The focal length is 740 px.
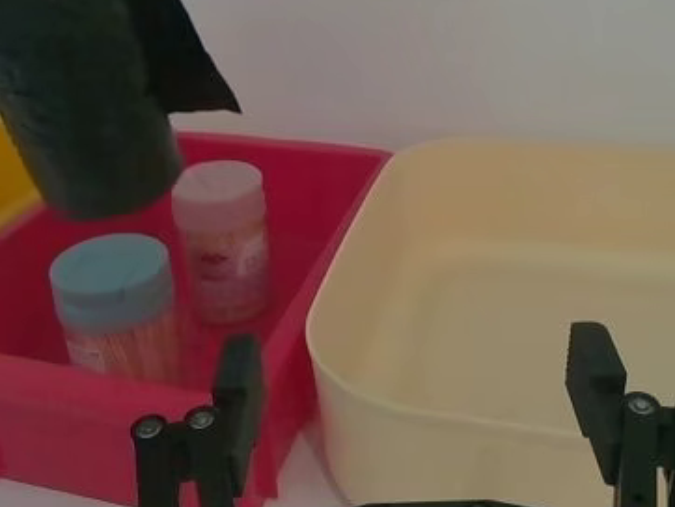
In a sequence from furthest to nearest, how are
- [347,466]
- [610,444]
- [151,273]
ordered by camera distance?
[151,273]
[347,466]
[610,444]

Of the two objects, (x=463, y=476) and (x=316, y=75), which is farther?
(x=316, y=75)

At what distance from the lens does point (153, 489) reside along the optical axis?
5.50 inches

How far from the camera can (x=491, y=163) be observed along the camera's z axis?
45.9cm

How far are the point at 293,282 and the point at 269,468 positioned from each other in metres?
0.160

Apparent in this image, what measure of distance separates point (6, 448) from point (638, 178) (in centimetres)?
36.8

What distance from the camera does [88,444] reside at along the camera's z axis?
30.5cm

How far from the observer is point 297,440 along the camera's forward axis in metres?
0.351

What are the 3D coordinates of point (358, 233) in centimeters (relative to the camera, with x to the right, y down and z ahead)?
(1.1, -1.0, 36.6)

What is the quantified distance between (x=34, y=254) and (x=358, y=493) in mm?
222

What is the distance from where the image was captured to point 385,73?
512 mm

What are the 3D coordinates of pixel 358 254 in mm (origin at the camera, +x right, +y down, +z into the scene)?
(11, 0, 368)

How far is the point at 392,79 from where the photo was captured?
51.2 centimetres

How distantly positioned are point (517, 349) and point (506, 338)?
0.035 ft

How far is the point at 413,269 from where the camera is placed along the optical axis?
0.463 meters

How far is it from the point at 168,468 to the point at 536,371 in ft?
0.915

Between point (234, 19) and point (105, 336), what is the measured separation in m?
0.288

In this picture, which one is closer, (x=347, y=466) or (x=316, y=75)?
(x=347, y=466)

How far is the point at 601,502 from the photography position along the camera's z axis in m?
0.247

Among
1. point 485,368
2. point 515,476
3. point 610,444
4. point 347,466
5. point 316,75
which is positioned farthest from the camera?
point 316,75

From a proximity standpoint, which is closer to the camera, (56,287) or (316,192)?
(56,287)

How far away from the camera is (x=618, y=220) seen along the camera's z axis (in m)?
0.458

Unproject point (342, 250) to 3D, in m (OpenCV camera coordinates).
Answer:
(0.003, -0.002, 0.342)
